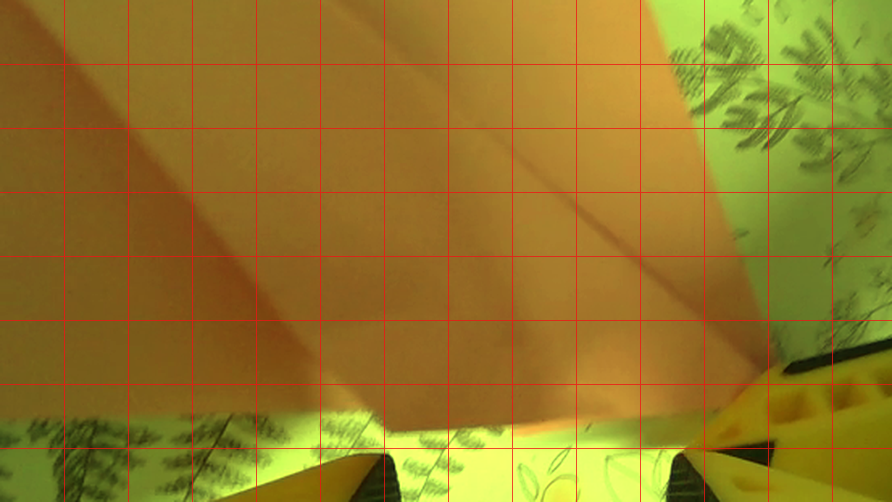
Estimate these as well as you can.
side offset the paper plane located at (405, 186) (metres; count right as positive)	-0.021
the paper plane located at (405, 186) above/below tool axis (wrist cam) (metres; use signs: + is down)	-0.037
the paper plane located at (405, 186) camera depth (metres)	0.102
